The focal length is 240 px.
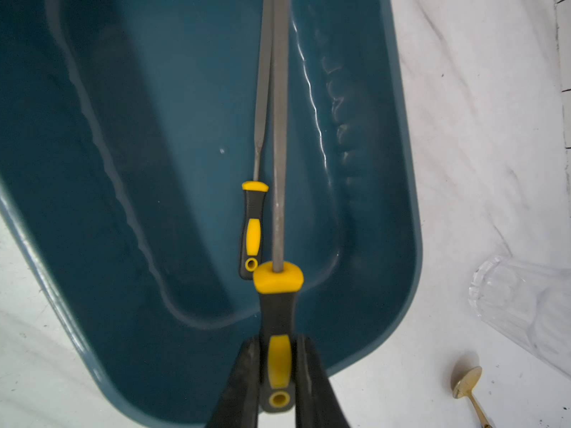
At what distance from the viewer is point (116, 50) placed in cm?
13.1

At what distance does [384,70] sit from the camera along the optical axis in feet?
0.379

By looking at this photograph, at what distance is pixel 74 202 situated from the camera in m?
0.104

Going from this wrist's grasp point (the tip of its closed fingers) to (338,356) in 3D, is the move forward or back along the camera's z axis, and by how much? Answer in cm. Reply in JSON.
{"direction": "forward", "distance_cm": 3.8}

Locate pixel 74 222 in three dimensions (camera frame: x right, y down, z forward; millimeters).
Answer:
(-92, 4, 102)

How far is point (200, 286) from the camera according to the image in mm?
164

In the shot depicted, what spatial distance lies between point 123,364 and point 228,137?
0.125m

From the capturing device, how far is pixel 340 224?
0.182m

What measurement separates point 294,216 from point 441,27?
18.4cm

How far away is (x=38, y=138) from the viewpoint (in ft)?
0.307

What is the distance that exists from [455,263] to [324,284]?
14.2 centimetres

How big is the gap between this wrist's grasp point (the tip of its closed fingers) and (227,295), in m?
0.085

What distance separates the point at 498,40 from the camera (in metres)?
0.212

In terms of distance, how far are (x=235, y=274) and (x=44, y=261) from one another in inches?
4.04

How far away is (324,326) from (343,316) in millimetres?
14

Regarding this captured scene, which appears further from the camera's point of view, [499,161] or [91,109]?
[499,161]

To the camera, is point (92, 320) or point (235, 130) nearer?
point (92, 320)

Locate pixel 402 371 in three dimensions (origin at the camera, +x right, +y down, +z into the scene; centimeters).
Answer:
(11.4, 14.3, 23.6)

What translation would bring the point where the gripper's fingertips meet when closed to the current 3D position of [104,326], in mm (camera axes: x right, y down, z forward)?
(-77, -5, 7)

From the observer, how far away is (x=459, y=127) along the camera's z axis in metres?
0.213

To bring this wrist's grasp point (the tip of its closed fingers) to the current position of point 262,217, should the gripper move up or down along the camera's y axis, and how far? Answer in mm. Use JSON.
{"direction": "up", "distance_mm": 48}

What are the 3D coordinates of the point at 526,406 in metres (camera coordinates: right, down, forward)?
(0.298, 0.221, 0.304)

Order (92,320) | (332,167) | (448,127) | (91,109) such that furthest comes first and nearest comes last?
(448,127) → (332,167) → (91,109) → (92,320)

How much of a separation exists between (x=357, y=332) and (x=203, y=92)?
0.164m

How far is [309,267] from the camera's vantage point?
18.3 centimetres

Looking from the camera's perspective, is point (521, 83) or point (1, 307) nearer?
point (1, 307)

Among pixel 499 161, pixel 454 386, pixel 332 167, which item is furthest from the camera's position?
pixel 454 386
